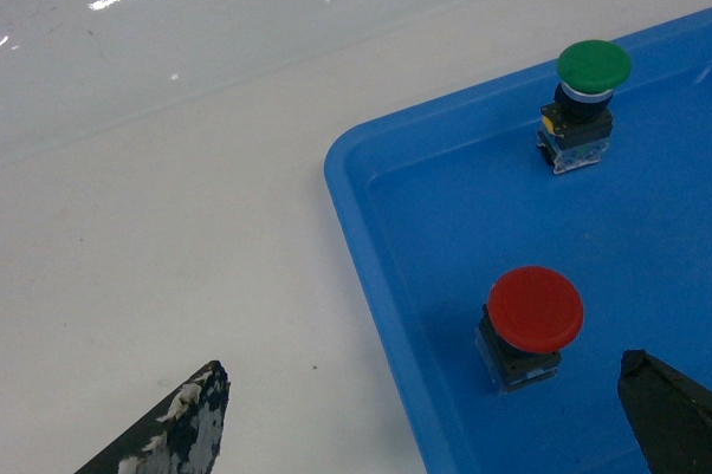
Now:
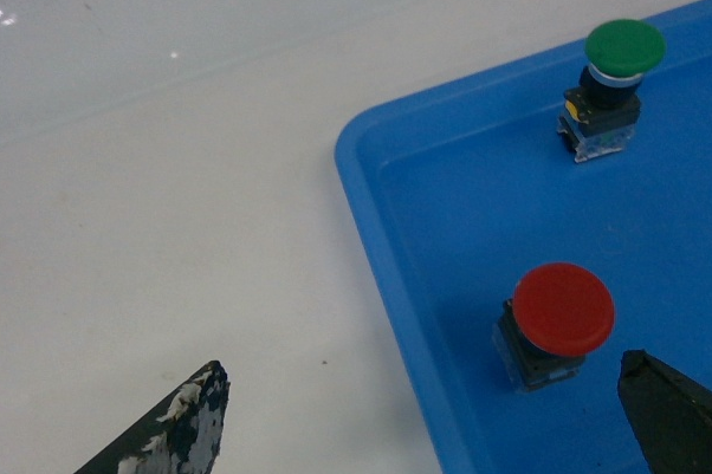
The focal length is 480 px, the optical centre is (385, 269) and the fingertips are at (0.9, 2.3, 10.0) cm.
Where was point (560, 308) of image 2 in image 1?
[533, 308]
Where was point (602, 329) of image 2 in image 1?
[572, 326]
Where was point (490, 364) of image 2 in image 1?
[473, 368]
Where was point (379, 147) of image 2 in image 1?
[367, 161]
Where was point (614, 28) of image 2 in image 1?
[583, 48]
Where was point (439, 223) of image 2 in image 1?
[424, 234]
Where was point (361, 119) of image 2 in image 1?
[349, 136]
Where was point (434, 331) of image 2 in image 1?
[419, 337]
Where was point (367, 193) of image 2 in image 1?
[355, 205]
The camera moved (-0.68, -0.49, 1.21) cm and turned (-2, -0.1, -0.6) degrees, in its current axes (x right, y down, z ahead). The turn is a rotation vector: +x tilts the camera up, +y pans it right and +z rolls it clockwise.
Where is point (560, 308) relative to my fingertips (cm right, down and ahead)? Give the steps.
Match in image 1: (533, 308)
Lens distortion: small
With the camera's turn undone = (533, 308) rotated by (2, 0.1, 0.6) degrees = (533, 293)
Parallax in x = 533 - 560 = -27 px
Pixels from centre = 533 - 385 = 148 px
Depth = (focal length * move right - pixels from centre * move ahead) / parallax = (480 * (-0.68) - 148 * 1.21) / (-27) = (-326.4 - 179.08) / (-27) = -505.48 / (-27) = 18.7 cm
Right of the camera = (x - centre x) * depth / focal length = (560 - 385) * 18.7 / 480 = 6.8 cm
Down from the camera = (y - centre y) * depth / focal length = (308 - 269) * 18.7 / 480 = 1.5 cm
Offset = (right, down, depth) - fingertips = (6.8, 1.5, 18.7) - (0.9, 2.3, 10.0) = (5.9, -0.8, 8.7) cm
Would closing now pinch that exact spot? no
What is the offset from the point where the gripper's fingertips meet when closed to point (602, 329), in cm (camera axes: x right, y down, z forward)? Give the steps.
Match in image 1: (572, 326)
Lens distortion: small
With the camera's turn undone = (572, 326) rotated by (2, 0.1, 0.6) degrees = (572, 311)
Parallax in x = 572 - 602 = -30 px
Pixels from centre = 572 - 385 = 187 px
Depth = (focal length * move right - pixels from centre * move ahead) / parallax = (480 * (-0.68) - 187 * 1.21) / (-30) = (-326.4 - 226.27) / (-30) = -552.67 / (-30) = 18.4 cm
Right of the camera = (x - centre x) * depth / focal length = (602 - 385) * 18.4 / 480 = 8.3 cm
Down from the camera = (y - centre y) * depth / focal length = (329 - 269) * 18.4 / 480 = 2.3 cm
Offset = (right, down, depth) - fingertips = (8.3, 2.3, 18.4) - (0.9, 2.3, 10.0) = (7.4, 0.0, 8.4) cm
Would closing now pinch that exact spot? no
